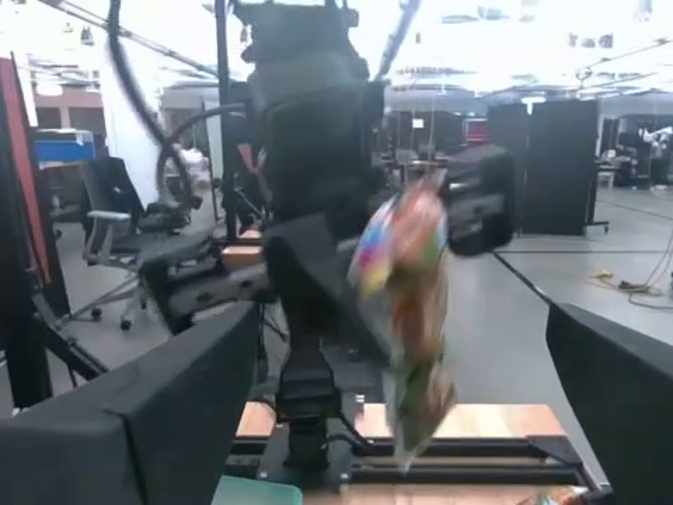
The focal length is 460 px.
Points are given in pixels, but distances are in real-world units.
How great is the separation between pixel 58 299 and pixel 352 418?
3.080m

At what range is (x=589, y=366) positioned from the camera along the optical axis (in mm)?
90

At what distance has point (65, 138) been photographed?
479.1cm

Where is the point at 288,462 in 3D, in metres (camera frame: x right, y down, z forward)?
(-0.065, 0.287, 0.626)

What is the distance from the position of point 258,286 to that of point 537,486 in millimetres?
559

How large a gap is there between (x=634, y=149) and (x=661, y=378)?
21.719ft

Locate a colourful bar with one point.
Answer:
(404,316)

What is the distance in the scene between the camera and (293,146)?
0.762ft

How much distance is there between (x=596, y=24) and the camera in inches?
194.52

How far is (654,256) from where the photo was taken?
14.924ft

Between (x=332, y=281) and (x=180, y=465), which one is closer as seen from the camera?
(x=180, y=465)

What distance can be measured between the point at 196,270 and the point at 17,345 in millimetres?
514

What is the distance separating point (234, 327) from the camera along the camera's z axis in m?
0.089

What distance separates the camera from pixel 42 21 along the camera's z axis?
4701 mm

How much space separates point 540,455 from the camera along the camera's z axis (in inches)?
24.83

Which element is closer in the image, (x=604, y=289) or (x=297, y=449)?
(x=297, y=449)

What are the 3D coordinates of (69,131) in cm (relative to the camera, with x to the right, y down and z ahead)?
(-274.7, -125.4, 484.1)

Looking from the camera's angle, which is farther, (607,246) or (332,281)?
(607,246)
